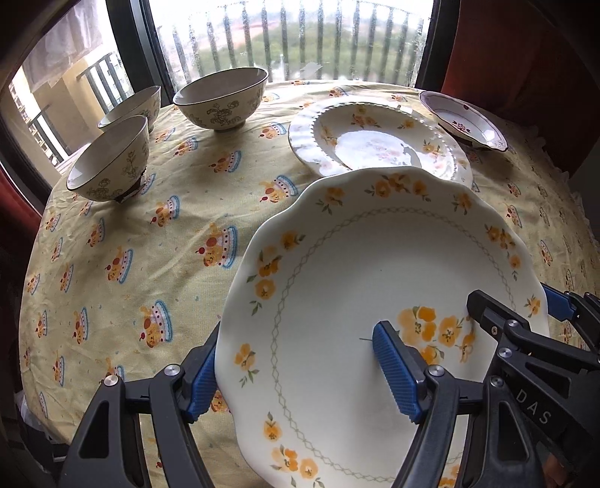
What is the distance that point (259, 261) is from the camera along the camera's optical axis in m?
0.106

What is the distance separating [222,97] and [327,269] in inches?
8.41

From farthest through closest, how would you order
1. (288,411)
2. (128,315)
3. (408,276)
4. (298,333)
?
(128,315) > (408,276) > (298,333) > (288,411)

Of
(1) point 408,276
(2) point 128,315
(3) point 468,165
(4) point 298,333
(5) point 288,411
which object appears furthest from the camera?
(3) point 468,165

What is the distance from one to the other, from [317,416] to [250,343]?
2.00 inches

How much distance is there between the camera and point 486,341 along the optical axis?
11.4 centimetres

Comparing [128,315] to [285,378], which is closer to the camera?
[285,378]

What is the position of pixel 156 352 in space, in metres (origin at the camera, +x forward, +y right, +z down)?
(0.149, -0.117, 0.072)

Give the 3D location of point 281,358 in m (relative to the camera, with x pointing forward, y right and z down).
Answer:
(0.104, -0.010, 0.046)

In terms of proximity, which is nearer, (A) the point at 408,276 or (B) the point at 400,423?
(B) the point at 400,423

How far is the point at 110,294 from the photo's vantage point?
168mm

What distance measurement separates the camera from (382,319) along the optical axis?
0.126 meters

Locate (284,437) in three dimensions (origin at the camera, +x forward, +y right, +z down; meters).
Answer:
(0.082, -0.008, 0.079)

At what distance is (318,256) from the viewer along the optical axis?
0.125 metres

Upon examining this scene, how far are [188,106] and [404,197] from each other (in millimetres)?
240

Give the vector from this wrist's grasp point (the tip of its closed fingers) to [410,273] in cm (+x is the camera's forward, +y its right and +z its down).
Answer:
(0.6, 7.0, -2.8)

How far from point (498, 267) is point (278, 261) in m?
0.159

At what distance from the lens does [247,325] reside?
98mm

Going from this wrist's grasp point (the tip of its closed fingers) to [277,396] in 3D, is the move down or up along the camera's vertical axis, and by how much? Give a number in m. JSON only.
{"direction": "down", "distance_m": 0.027}

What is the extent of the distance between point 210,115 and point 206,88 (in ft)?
0.312

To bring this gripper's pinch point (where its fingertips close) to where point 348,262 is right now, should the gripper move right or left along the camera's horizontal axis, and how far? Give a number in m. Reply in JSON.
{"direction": "right", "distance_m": 0.027}

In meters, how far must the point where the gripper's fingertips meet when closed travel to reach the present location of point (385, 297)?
0.052

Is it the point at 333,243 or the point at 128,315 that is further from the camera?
the point at 128,315

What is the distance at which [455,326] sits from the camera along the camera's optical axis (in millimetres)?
123

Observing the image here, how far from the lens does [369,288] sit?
0.434 ft

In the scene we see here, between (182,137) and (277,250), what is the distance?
28.6 centimetres

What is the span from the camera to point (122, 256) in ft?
0.609
